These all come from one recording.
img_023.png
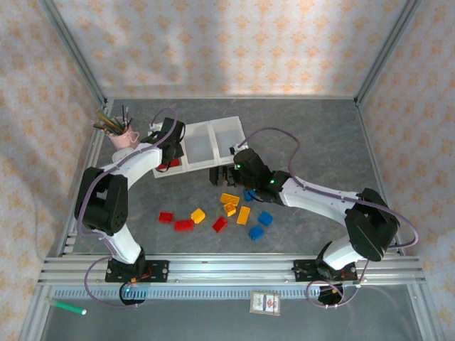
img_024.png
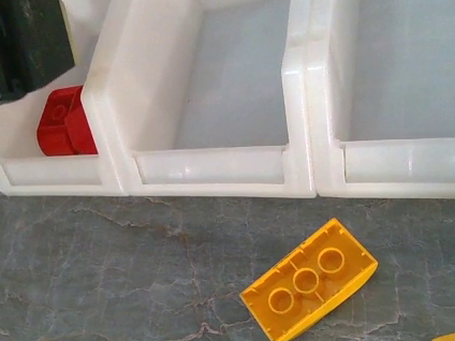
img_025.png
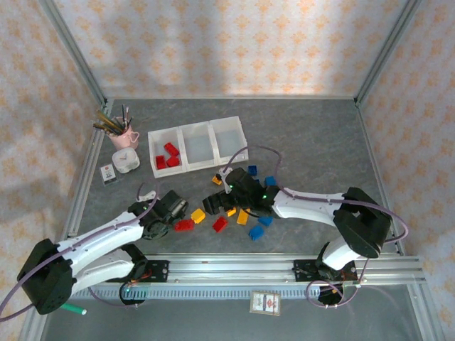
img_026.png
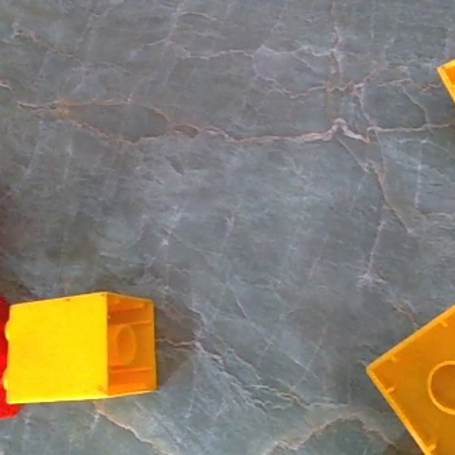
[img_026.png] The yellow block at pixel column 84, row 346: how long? It measures roughly 49 mm.
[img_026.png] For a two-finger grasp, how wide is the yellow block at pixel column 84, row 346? It measures about 31 mm.
